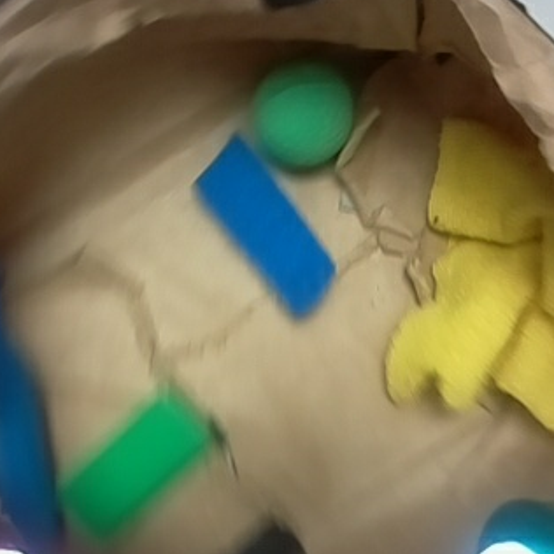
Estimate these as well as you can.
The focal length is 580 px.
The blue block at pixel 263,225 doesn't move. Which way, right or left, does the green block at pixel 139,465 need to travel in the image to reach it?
right
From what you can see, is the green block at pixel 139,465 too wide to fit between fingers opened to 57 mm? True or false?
false
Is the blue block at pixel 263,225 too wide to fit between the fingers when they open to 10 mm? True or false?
true
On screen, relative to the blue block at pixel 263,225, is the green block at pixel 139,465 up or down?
down
